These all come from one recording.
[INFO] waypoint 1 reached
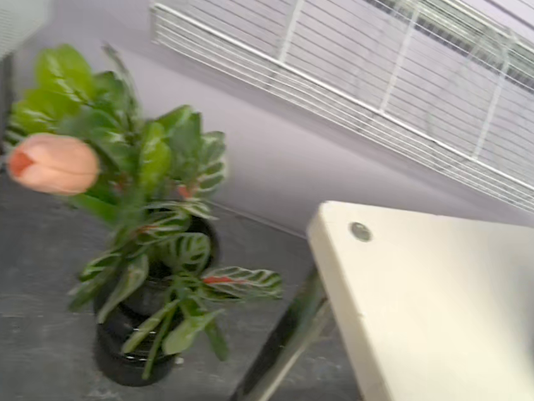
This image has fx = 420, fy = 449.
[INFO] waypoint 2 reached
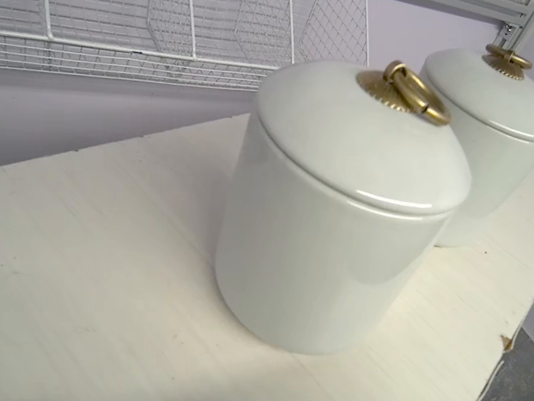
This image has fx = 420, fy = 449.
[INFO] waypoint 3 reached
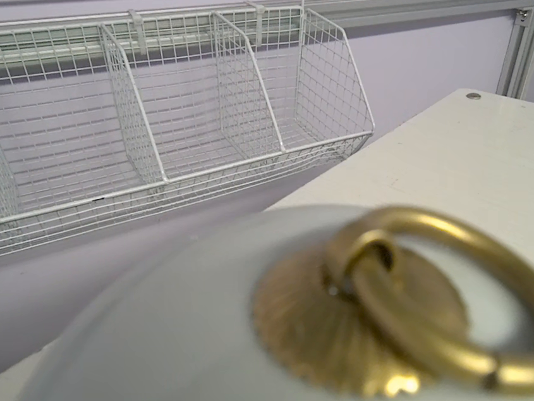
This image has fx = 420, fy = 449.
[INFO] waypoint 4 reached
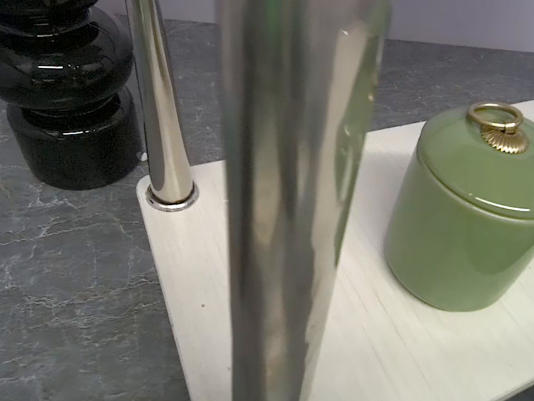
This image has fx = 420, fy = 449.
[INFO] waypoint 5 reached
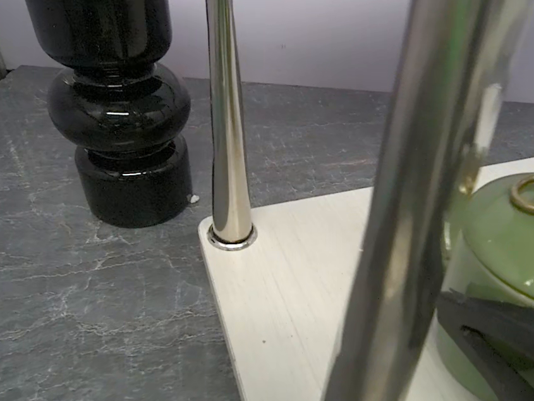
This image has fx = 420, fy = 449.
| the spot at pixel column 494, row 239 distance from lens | 0.154 metres |
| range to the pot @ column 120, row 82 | 0.321 metres |
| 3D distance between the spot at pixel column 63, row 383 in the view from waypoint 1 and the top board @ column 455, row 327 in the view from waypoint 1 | 0.405 metres |
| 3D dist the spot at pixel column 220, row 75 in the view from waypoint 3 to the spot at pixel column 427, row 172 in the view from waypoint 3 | 0.307 metres |
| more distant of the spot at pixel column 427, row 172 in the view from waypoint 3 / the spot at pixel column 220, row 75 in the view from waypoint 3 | the spot at pixel column 220, row 75 in the view from waypoint 3 |
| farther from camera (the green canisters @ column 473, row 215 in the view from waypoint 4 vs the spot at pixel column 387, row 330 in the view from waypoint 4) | the spot at pixel column 387, row 330 in the view from waypoint 4 |
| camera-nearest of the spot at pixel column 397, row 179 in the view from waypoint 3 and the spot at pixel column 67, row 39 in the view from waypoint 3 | the spot at pixel column 397, row 179 in the view from waypoint 3 |
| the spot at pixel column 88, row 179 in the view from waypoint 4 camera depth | 0.356 metres |
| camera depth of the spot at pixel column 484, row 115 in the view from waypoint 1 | 0.565 metres |
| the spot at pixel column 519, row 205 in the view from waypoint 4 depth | 0.169 metres |
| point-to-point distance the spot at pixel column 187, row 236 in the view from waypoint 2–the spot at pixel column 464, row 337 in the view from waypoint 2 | 0.135 metres |
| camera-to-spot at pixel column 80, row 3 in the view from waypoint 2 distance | 0.501 metres |
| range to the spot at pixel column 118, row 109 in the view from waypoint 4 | 0.352 metres |
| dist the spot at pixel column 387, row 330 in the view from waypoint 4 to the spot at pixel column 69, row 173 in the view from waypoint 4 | 0.267 metres |
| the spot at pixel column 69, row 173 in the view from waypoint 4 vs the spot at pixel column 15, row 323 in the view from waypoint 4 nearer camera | the spot at pixel column 15, row 323 in the view from waypoint 4 |
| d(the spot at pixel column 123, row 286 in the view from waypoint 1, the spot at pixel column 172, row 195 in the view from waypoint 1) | 0.080 metres |
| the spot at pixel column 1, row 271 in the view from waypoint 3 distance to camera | 0.492 metres |
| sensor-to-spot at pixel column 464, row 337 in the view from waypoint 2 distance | 0.188 metres |
